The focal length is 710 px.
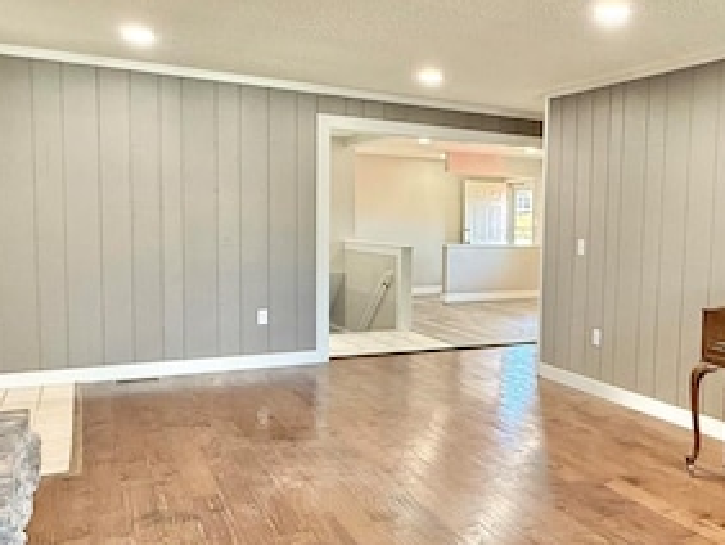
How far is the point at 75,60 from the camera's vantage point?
5236mm

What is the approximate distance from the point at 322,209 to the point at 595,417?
2801 mm

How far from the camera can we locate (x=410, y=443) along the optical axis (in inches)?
151

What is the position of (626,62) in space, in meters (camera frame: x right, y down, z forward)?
(1.65, -1.31, 4.20)

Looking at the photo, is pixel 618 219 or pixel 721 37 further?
pixel 618 219

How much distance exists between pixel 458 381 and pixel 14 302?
2.98m

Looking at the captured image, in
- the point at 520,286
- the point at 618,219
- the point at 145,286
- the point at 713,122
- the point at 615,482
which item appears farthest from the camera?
the point at 520,286

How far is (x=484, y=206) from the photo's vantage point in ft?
38.3

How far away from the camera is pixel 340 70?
5.12 meters

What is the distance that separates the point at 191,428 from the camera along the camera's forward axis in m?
4.26

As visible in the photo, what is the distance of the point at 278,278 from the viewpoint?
5.86 m

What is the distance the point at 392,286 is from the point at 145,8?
4.24 meters

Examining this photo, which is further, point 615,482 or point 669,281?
point 669,281

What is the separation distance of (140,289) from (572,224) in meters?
3.12

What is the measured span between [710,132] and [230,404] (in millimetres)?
3380

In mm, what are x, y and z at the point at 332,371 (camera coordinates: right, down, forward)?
(-167, 775, 5739)

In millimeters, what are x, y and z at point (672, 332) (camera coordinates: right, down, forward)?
(1925, 375, 4108)

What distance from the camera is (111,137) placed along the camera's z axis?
5.37 meters

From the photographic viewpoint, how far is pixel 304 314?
598cm

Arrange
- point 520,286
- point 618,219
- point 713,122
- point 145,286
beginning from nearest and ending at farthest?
1. point 713,122
2. point 618,219
3. point 145,286
4. point 520,286

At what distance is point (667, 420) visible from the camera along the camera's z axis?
4.08 metres

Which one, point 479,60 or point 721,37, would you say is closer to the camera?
point 721,37

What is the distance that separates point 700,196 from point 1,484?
3541 millimetres
